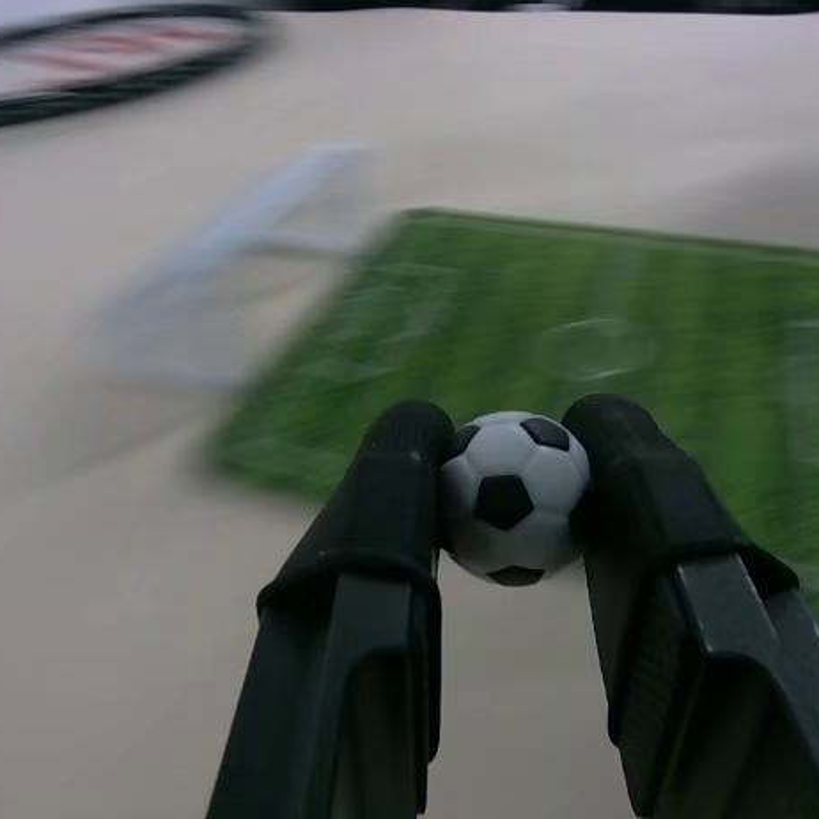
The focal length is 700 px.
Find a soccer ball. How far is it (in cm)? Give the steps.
Position in the image: (518, 472)
Edges: (500, 584), (523, 414)
Size in the image = √((523 − 500)² + (584 − 414)²) = 172 px
Actual size ≈ 2.1 cm
Distance from the camera = focal length × actual size / size in the image = 700 × 2.1 / 172 = 8.5 cm
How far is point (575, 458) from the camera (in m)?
0.084
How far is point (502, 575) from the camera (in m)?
0.083
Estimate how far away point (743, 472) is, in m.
0.201
